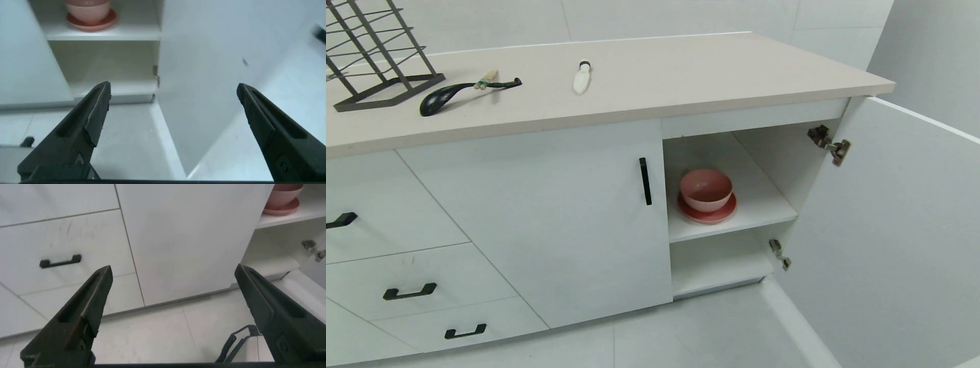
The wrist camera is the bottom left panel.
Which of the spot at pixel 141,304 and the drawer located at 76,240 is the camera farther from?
spot at pixel 141,304
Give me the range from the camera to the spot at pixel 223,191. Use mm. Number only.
402
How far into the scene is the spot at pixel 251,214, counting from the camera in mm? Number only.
472
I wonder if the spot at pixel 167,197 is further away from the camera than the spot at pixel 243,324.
No.
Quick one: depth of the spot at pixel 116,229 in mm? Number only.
418
